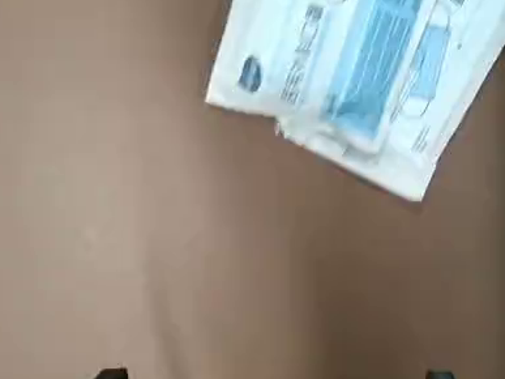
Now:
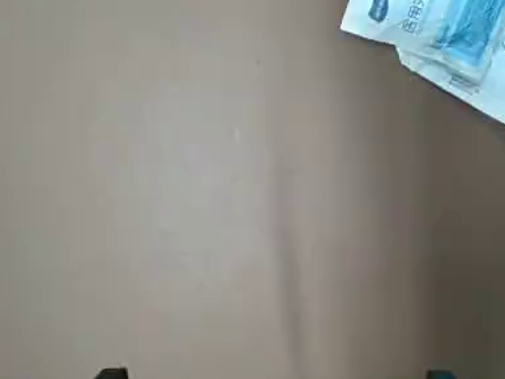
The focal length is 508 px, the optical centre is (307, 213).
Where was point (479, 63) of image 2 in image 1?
[375, 134]
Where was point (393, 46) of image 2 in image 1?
[272, 119]
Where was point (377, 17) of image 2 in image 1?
[250, 87]
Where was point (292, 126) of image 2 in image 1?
[158, 217]
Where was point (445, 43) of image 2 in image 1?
[334, 114]
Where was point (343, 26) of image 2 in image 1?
[210, 98]
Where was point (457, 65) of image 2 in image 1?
[350, 138]
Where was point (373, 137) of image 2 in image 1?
[259, 223]
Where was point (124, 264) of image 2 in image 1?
out of view
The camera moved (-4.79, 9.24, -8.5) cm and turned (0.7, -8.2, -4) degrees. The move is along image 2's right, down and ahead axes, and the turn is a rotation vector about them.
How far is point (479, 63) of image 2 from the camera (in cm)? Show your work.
Match in image 1: (375, 134)
Lens distortion: small
Without the rotation = (375, 134) rotated by (-0.7, 8.2, 4) degrees = (456, 146)
Disparity in y = 146 - 63 = 83 px
Pixels from centre = 146 - 213 = -67 px
Depth = (focal length * move down - pixels from centre * move ahead) / disparity = (508 * 9.24 - (-67) * (-8.5)) / 83 = (4693.92 - 569.5) / 83 = 4124.42 / 83 = 49.7 cm
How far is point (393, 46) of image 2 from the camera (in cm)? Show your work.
Match in image 1: (272, 119)
Lens distortion: small
Without the rotation = (272, 119) rotated by (-0.7, 8.2, 4) degrees = (351, 126)
Disparity in y = 126 - 46 = 80 px
Pixels from centre = 126 - 213 = -87 px
Depth = (focal length * move down - pixels from centre * move ahead) / disparity = (508 * 9.24 - (-87) * (-8.5)) / 80 = (4693.92 - 739.5) / 80 = 3954.42 / 80 = 49.4 cm
